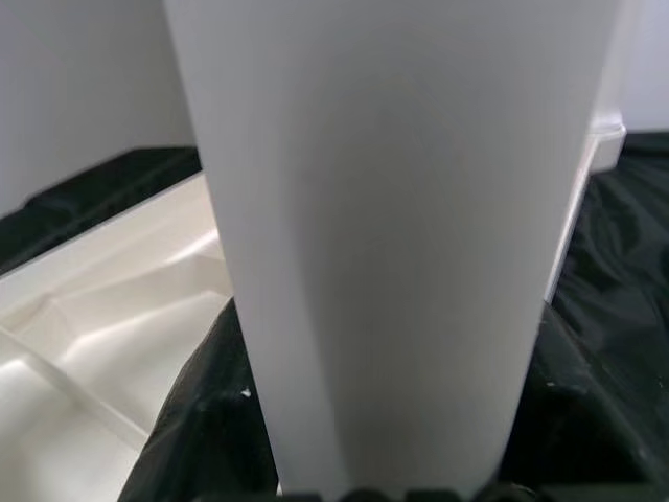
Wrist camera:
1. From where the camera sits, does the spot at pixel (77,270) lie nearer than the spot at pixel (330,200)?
nope
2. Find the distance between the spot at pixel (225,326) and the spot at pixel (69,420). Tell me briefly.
Approximately 205 mm.
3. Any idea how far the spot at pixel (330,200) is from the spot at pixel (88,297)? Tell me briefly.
Roughly 310 mm in a straight line.
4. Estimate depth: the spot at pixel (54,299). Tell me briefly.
Depth: 297 mm.
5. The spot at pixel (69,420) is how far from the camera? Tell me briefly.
About 217 mm from the camera.
